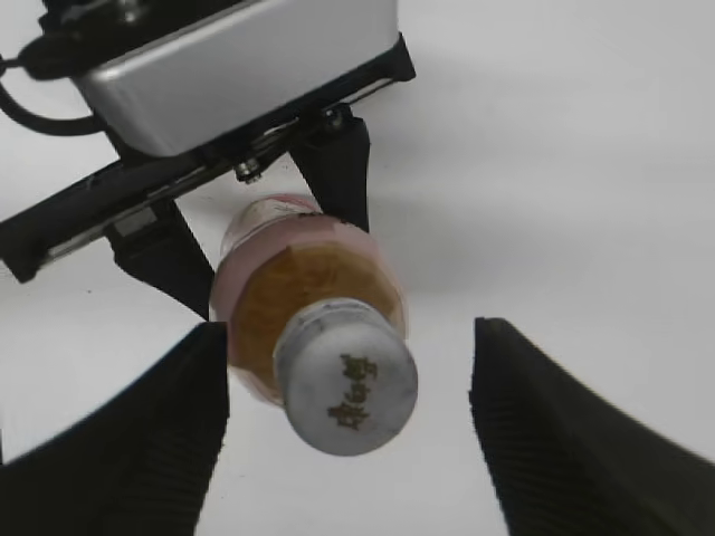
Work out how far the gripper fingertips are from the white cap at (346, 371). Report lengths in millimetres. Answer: Approx. 9 millimetres.
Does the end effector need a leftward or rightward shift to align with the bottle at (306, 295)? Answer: Left.
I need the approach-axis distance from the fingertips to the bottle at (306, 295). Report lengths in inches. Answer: Approx. 1.1 inches.
